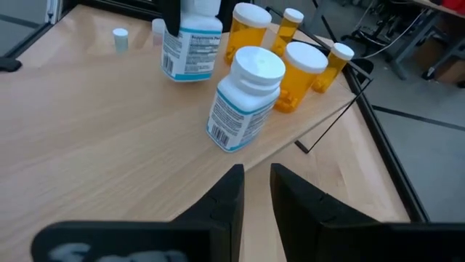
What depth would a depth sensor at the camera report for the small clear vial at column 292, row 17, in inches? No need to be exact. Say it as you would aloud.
twelve inches

